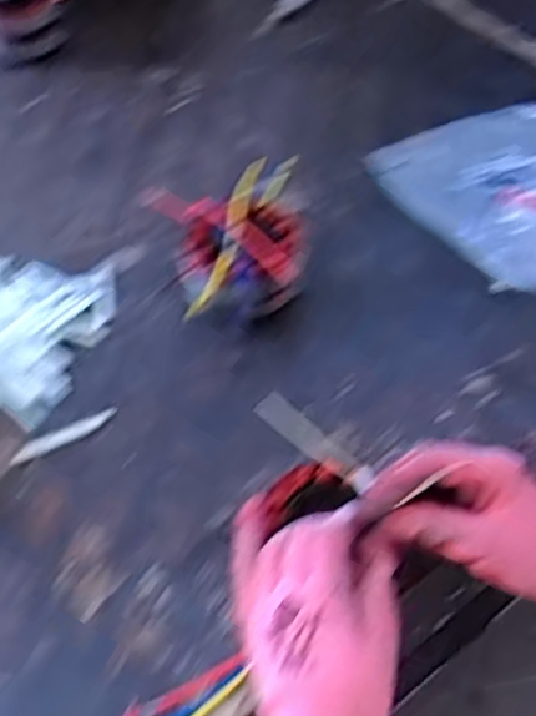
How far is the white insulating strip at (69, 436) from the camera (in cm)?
55.9
